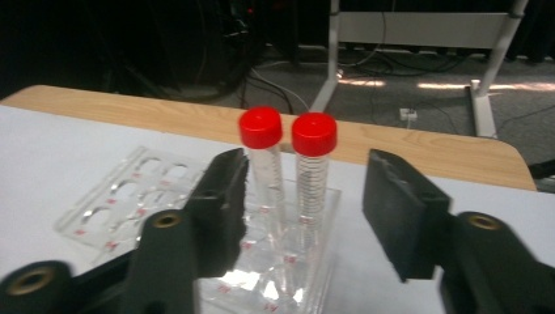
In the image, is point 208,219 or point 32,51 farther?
point 32,51

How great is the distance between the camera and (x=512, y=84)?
4.825 ft

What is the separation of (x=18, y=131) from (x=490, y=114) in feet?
5.185

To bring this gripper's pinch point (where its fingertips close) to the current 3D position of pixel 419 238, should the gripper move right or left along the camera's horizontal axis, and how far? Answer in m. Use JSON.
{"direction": "right", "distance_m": 0.027}

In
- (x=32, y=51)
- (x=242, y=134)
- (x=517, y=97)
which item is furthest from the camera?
(x=517, y=97)

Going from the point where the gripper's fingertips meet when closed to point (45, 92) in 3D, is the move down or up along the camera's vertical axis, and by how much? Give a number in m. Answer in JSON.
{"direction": "up", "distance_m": 0.127}

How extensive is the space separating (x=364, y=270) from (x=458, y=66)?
1.885 m

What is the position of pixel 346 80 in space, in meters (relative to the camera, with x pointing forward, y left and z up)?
(1.673, -0.408, 0.447)

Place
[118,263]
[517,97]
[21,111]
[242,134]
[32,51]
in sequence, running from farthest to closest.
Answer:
[517,97] > [32,51] > [21,111] > [242,134] > [118,263]

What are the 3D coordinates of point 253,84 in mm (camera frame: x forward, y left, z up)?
(1764, 146, 446)

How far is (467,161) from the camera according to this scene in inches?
11.81

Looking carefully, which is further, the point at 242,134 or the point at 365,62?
the point at 365,62

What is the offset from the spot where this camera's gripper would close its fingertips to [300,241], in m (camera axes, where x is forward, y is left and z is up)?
(0.032, -0.003, -0.037)

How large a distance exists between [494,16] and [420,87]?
1.425 feet

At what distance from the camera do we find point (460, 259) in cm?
6.1

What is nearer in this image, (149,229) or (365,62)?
(149,229)

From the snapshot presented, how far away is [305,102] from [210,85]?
0.558 m

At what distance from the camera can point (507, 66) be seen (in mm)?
1613

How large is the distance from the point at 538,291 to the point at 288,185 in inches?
5.26

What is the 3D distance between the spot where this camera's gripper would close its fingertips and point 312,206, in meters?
0.048

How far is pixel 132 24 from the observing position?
4.367 feet

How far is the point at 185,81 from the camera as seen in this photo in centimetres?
152.2

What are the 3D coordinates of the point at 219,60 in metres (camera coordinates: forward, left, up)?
(1.524, 0.309, 0.513)

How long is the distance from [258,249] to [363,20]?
150.3 cm

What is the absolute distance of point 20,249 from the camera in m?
0.246

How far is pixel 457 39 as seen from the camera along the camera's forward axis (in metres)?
1.303

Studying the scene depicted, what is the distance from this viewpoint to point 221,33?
152.8cm
